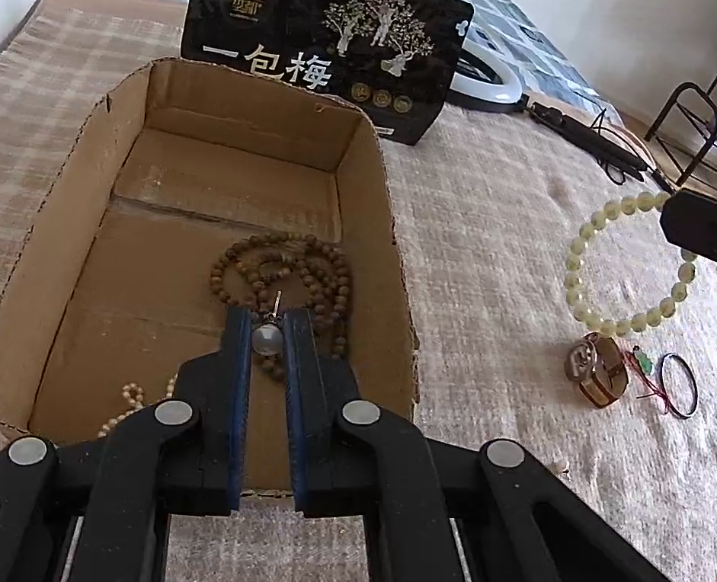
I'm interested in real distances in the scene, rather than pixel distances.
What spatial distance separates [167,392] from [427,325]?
0.171 metres

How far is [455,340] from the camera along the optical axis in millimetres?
314

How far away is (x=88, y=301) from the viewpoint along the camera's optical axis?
0.731 ft

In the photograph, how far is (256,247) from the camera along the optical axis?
0.935 feet

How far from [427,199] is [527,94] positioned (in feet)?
1.076

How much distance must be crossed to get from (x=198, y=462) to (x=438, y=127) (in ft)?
1.510

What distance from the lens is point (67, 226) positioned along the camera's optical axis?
0.203m

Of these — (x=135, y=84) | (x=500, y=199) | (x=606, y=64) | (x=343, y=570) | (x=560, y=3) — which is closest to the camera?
(x=343, y=570)

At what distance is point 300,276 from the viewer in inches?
11.15

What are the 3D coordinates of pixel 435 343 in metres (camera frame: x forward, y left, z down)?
(0.307, -0.051, 0.035)

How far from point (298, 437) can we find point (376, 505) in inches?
0.78

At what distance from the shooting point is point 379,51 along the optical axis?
1.190 feet

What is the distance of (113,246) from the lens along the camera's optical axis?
0.247m

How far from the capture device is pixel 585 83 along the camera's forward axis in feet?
2.993

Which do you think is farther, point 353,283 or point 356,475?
point 353,283

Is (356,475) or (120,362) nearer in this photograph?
(356,475)

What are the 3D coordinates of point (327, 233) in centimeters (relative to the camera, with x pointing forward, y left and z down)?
(31.6, 2.1, -3.9)

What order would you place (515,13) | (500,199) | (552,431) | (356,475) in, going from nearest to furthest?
1. (356,475)
2. (552,431)
3. (500,199)
4. (515,13)

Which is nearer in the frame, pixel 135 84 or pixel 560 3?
pixel 135 84

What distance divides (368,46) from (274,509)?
348 mm

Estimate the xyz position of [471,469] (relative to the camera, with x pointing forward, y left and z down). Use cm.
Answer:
(8.0, -2.1, 3.3)

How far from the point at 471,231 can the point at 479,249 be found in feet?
0.059

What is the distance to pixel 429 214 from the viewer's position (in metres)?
0.382
